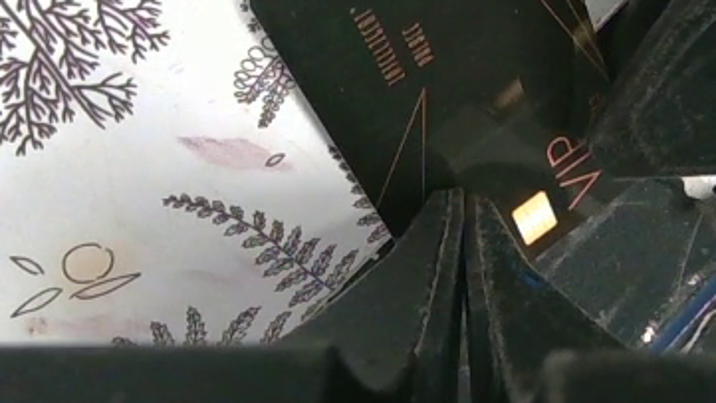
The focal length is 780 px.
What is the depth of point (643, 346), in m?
0.195
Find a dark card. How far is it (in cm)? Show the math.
Location: (435, 36)
Edge pixels: (341, 150), (586, 6)
Apparent size = √((586 − 341)² + (150 − 6)²) = 284 px
True size ≈ 5.4 cm
Depth = focal length × true size / apparent size = 780 × 5.4 / 284 = 14.8 cm
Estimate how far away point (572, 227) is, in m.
0.171
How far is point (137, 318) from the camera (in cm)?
13.1
